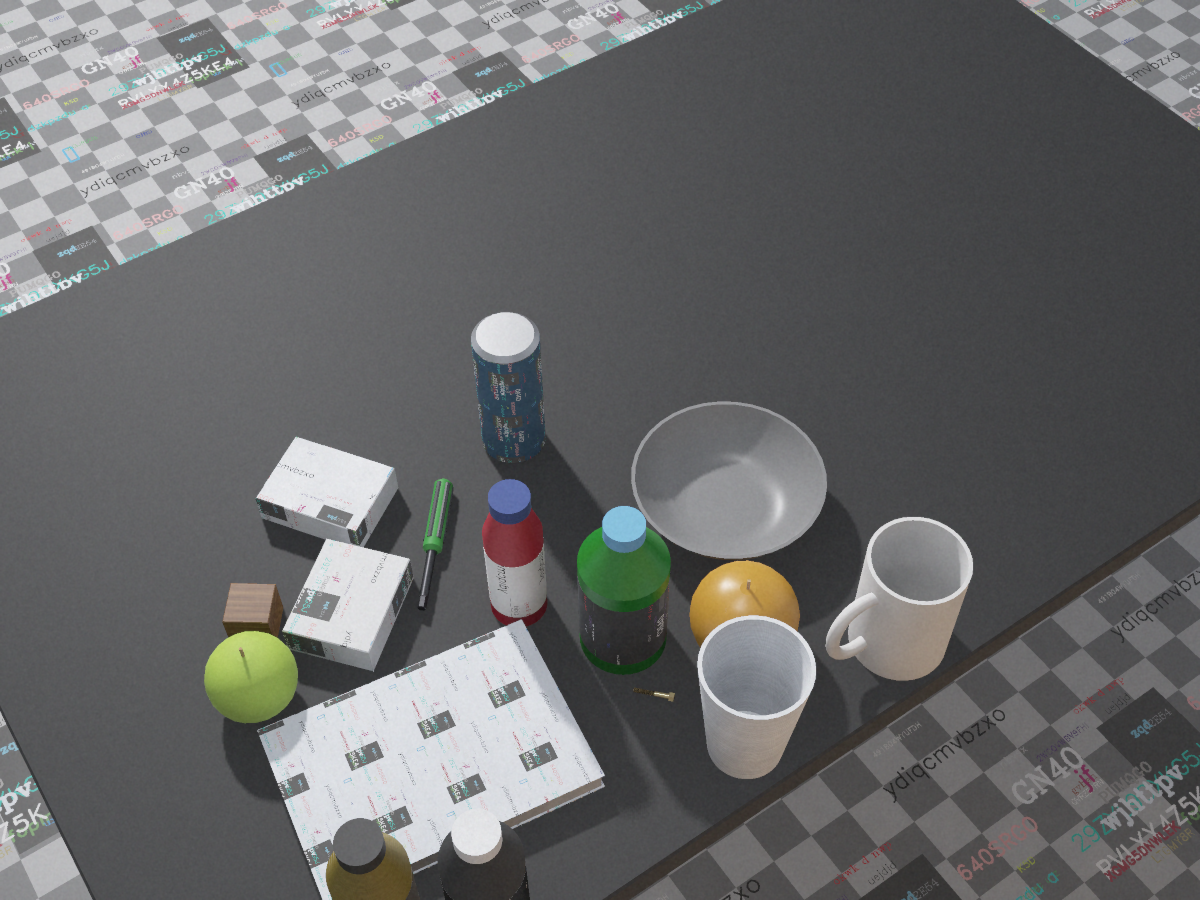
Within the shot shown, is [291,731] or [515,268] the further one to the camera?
[515,268]

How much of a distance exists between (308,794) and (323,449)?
0.975 feet

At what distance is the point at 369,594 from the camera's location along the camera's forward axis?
1.14m

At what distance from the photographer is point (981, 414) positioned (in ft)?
4.19

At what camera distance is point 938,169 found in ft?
4.80

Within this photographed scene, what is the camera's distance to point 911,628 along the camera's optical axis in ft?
3.49

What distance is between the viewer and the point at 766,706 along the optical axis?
3.576 feet

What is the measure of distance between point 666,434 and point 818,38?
0.58 metres

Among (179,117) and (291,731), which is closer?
(291,731)

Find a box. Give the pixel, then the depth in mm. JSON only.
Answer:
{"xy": [327, 493], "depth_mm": 1196}

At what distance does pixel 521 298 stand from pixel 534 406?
194mm

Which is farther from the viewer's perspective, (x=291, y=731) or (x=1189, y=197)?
(x=1189, y=197)

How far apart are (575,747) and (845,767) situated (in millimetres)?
774

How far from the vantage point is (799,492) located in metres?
1.21

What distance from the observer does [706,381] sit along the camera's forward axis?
1.30 m

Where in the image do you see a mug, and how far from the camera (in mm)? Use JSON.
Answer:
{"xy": [895, 620], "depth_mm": 1062}

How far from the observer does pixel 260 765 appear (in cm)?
108.4

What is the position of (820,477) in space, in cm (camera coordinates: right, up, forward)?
(17.4, -2.2, 119.1)

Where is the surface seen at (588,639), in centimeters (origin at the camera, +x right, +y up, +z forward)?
(-0.8, -14.0, 111.0)
